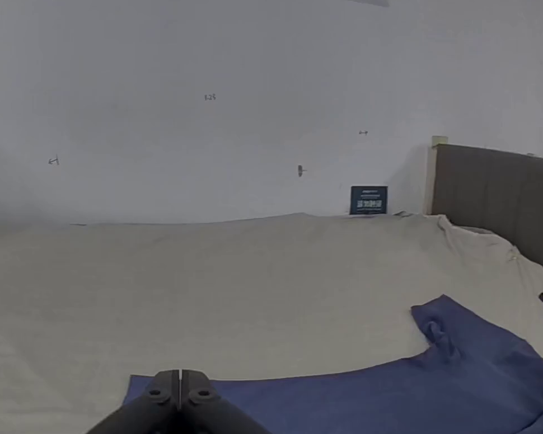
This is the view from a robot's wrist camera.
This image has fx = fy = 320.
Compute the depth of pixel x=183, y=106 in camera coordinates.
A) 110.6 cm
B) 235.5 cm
A

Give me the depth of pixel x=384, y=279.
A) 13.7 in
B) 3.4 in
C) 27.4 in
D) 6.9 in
C

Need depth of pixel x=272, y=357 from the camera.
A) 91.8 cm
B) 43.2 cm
B

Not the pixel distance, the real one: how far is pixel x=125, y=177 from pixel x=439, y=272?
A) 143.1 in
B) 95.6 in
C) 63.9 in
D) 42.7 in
D

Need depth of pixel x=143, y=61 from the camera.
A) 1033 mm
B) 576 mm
A

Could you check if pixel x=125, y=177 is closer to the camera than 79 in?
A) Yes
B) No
A

